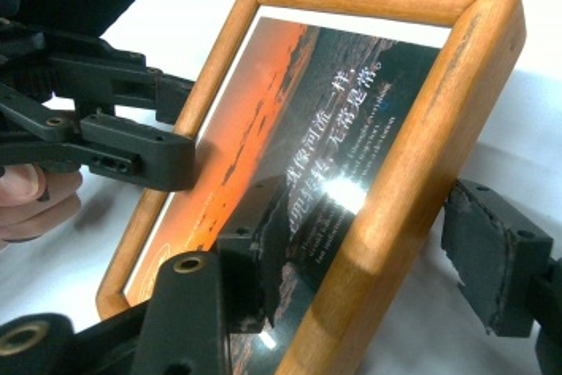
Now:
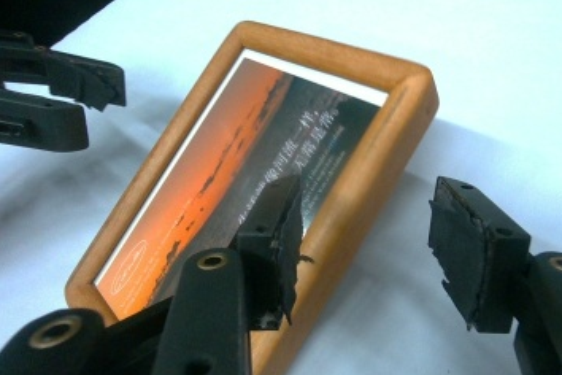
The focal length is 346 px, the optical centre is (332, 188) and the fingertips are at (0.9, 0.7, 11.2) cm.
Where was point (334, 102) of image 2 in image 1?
[375, 53]
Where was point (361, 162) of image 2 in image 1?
[419, 129]
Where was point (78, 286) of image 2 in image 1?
[107, 297]
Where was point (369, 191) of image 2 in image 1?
[432, 167]
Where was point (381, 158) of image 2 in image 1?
[448, 119]
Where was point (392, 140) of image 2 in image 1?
[464, 92]
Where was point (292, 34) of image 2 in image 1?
out of view
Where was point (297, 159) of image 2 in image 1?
[332, 134]
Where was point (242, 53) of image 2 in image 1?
[257, 11]
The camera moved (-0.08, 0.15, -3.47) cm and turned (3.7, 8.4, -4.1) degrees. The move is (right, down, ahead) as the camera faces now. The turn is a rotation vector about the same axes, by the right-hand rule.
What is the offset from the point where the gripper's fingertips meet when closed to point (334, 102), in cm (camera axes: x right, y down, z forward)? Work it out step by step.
Match in image 1: (375, 53)
Lens distortion: small
Without the rotation = (375, 53) rotated by (-3.7, -8.4, 4.1) degrees = (332, 81)
Parallax in y = 81 - 102 = -21 px
Pixels from centre = 81 - 188 = -107 px
Depth = (focal length * move down - pixels from centre * move ahead) / parallax = (346 * 0.15 - (-107) * (-3.47)) / (-21) = (51.9 - 371.29) / (-21) = -319.39 / (-21) = 15.2 cm
Right of the camera = (x - centre x) * depth / focal length = (334 - 332) * 15.2 / 346 = 0.1 cm
Down from the camera = (y - centre y) * depth / focal length = (102 - 188) * 15.2 / 346 = -3.8 cm
From the fingertips = (right, down, depth) - fingertips = (0.1, -3.8, 15.2) - (0.9, 0.7, 11.2) = (-0.8, -4.5, 4.0) cm
Between the fingers? no
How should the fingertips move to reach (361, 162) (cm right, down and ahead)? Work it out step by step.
Match in image 1: (419, 129)
Lens distortion: small
Without the rotation = (419, 129) rotated by (-3.7, -8.4, 4.1) degrees = (369, 157)
Parallax in x = 369 - 361 = 8 px, too small to triangulate
Depth ~ 12.5 cm
Right of the camera = (x - centre x) * depth / focal length = (361 - 332) * 12.5 / 346 = 1.0 cm
Down from the camera = (y - centre y) * depth / focal length = (162 - 188) * 12.5 / 346 = -0.9 cm
From the fingertips = (right, down, depth) - fingertips = (1.0, -0.9, 12.5) - (0.9, 0.7, 11.2) = (0.1, -1.6, 1.3) cm
Between the fingers? no
